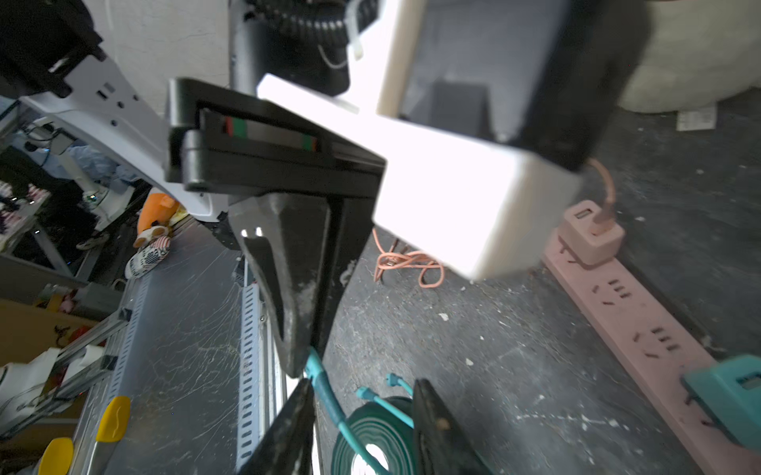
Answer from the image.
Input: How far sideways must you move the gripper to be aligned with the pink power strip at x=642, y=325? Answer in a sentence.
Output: The horizontal offset in the image from the tool tip to the pink power strip at x=642, y=325 is 22.1 centimeters to the right.
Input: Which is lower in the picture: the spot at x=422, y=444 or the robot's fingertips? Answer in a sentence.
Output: The spot at x=422, y=444 is lower in the picture.
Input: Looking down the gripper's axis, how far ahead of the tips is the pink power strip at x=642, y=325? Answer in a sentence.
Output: Along the gripper's pointing direction, the pink power strip at x=642, y=325 lies ahead of the fingertips by 10.1 centimeters.
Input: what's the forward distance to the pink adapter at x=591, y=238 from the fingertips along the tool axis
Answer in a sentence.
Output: The approach-axis offset between the TCP and the pink adapter at x=591, y=238 is 13.5 centimeters.
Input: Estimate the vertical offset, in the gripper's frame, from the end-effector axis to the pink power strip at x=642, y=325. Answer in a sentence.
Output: The gripper's vertical error to the pink power strip at x=642, y=325, expressed in its own frame, is 6.6 centimeters down.
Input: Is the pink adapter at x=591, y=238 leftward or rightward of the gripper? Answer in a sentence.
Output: To line up with the pink adapter at x=591, y=238, the gripper must shift right.
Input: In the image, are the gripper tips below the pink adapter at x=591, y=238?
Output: Yes.
